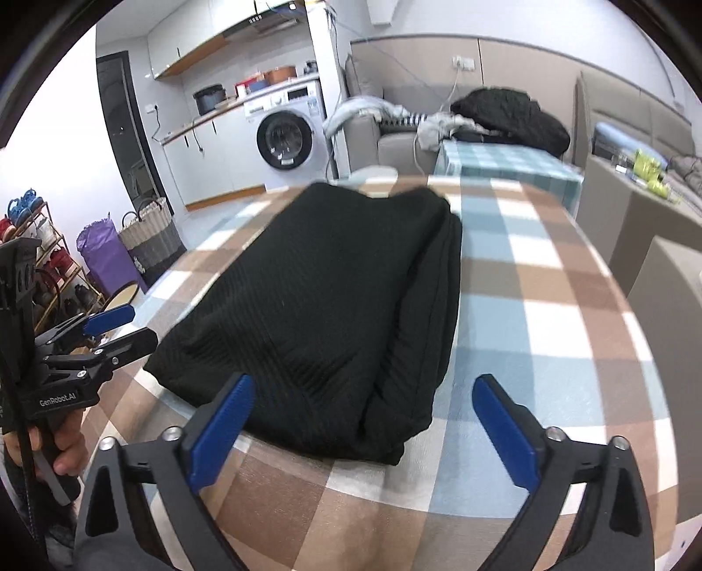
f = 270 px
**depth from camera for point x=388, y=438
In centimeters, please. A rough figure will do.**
Around 13 cm

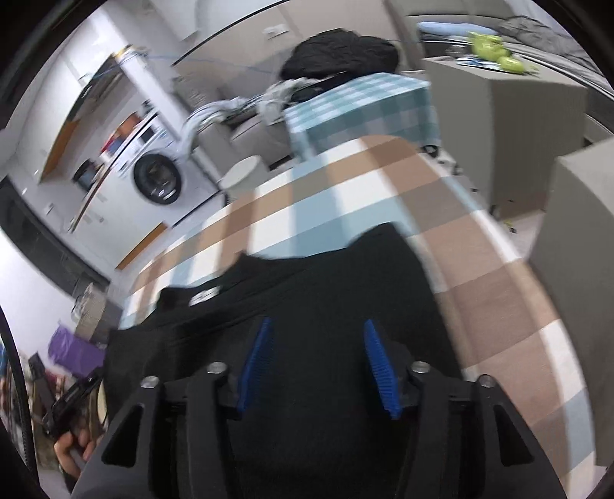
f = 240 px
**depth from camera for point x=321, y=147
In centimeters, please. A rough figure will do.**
Around 84 cm

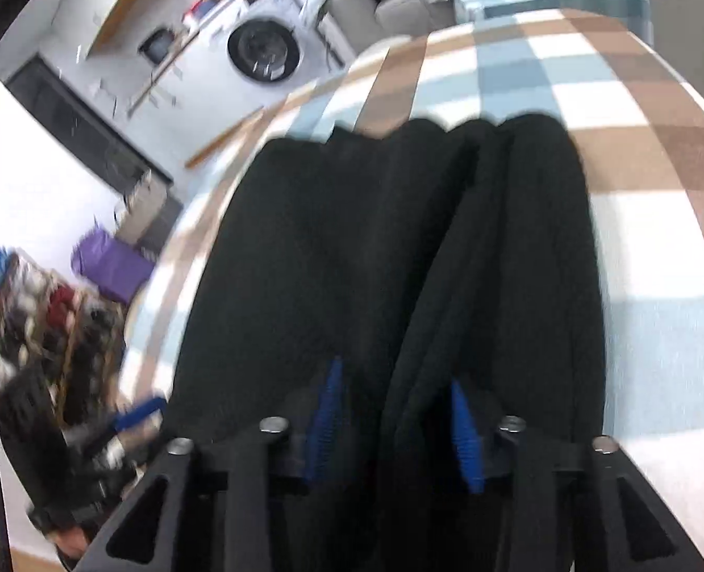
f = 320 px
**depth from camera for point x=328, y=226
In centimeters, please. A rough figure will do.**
Around 21 cm

